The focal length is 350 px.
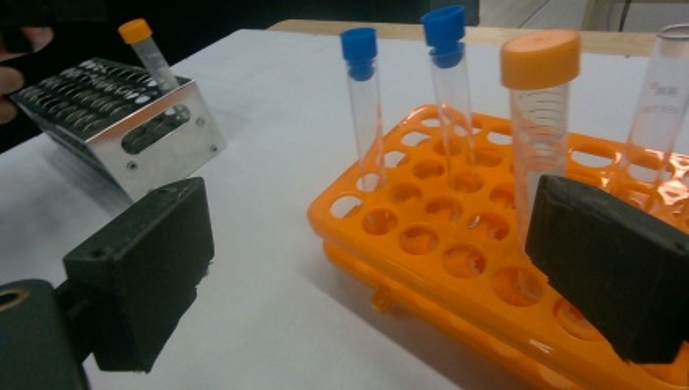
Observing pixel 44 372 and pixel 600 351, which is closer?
pixel 44 372

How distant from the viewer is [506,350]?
0.139m

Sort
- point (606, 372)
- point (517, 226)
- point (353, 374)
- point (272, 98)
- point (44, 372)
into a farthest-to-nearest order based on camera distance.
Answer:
1. point (272, 98)
2. point (353, 374)
3. point (517, 226)
4. point (606, 372)
5. point (44, 372)

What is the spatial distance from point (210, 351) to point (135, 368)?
0.149 m

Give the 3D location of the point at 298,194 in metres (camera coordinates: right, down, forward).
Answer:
(-0.036, 0.000, 0.281)

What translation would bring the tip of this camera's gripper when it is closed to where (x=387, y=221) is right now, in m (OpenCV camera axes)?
(0.013, 0.007, 0.067)

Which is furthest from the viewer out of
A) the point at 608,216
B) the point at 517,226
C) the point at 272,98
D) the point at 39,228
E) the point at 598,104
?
the point at 272,98

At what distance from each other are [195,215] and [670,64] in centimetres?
15.8

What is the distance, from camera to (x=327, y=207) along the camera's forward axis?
0.190 m

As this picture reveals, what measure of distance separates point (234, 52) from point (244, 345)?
501 millimetres

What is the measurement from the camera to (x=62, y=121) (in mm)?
307

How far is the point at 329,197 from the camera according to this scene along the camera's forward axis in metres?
0.196

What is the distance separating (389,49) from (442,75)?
32.8cm

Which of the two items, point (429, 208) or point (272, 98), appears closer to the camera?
point (429, 208)

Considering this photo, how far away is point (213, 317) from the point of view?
21.4 cm

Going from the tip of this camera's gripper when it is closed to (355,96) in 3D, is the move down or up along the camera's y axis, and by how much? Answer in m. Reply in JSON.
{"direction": "up", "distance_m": 0.053}

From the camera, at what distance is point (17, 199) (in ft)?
1.230

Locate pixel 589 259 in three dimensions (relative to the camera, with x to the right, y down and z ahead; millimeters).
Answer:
(52, 14, 75)

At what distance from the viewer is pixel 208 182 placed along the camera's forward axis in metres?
0.320

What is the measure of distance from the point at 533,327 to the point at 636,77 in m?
0.286

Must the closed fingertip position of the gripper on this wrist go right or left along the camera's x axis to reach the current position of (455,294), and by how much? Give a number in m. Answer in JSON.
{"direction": "right", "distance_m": 0.035}

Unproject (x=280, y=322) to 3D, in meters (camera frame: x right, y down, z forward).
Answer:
(-0.036, 0.073, 0.202)

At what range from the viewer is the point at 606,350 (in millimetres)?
113

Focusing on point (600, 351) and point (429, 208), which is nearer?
point (600, 351)

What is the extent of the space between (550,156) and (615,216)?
0.056m

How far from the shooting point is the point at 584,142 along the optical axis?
185mm

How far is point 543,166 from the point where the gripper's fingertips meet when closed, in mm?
63
